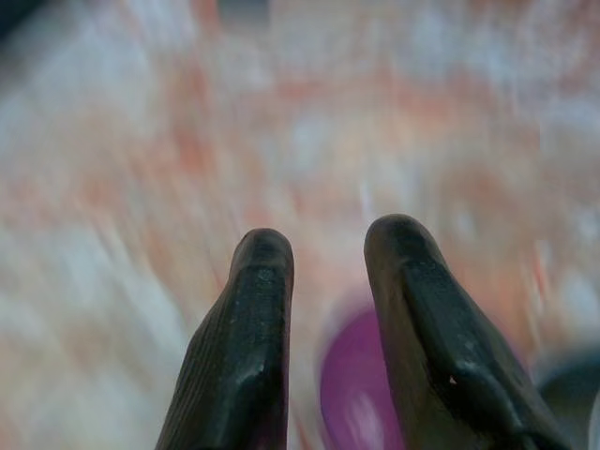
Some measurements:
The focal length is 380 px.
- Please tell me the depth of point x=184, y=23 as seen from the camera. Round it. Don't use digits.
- forty-one centimetres
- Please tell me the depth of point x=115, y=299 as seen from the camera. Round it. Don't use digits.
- twenty-two centimetres
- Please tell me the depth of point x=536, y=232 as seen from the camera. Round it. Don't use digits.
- twenty-eight centimetres
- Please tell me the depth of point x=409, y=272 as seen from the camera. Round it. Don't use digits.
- seven centimetres
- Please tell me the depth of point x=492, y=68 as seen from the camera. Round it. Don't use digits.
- forty-one centimetres
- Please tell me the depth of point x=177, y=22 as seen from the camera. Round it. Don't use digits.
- forty-one centimetres
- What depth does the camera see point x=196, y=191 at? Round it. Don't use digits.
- twenty-seven centimetres
